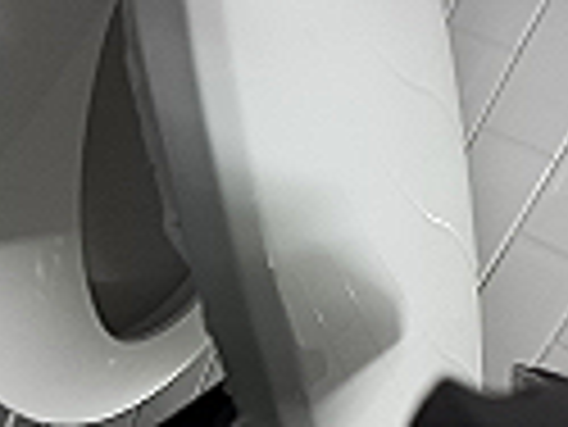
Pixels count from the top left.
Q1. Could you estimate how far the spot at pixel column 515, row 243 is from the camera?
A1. 387 mm.

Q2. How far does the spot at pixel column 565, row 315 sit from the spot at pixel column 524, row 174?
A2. 139 mm.

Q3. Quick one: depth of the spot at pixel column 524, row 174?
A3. 385 mm.

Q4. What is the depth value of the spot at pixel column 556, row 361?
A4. 367 mm.

